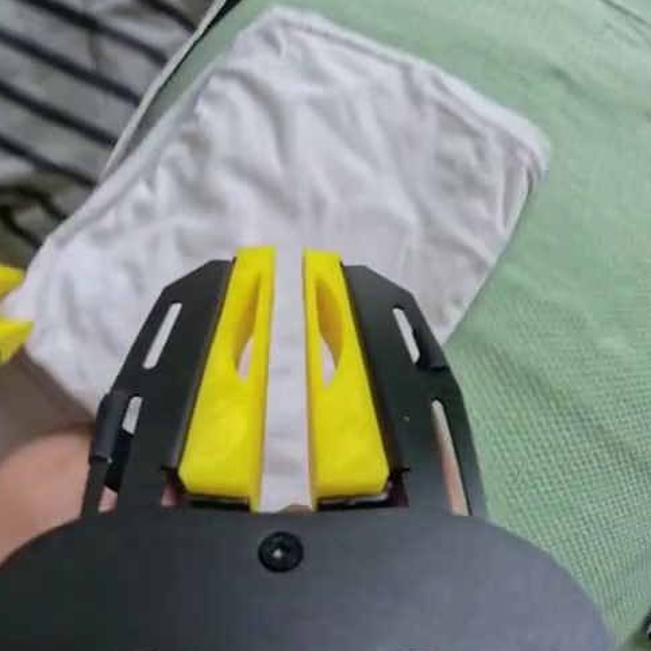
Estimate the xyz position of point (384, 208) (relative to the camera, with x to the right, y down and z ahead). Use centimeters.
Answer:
(4.2, -8.1, 25.4)

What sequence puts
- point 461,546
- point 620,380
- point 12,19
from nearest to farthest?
point 461,546
point 12,19
point 620,380

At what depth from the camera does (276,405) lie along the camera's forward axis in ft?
0.797

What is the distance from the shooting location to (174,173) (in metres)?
0.248

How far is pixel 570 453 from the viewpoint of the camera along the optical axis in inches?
9.52

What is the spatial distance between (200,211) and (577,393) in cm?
30.5

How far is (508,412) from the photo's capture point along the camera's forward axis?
245 millimetres

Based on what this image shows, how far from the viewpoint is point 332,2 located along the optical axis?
258 mm

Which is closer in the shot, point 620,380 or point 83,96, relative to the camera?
point 83,96

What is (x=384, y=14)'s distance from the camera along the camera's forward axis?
25.9 centimetres

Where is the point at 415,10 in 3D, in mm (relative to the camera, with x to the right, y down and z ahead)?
(89, -280, 261)

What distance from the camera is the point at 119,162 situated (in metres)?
0.236

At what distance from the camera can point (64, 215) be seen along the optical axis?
0.218 meters

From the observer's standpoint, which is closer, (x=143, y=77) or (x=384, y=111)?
(x=143, y=77)

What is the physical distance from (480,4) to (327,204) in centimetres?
27.0

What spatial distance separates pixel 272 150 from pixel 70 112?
0.144 metres

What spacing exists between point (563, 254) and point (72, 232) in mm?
365

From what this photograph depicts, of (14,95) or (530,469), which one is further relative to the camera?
(530,469)

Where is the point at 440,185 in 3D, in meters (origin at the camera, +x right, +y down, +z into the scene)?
(0.086, -0.099, 0.256)

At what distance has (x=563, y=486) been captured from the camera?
9.41 inches

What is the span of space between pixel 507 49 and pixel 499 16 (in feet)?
0.153

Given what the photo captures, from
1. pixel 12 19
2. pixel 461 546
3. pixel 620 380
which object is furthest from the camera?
pixel 620 380

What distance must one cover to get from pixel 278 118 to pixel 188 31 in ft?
0.307
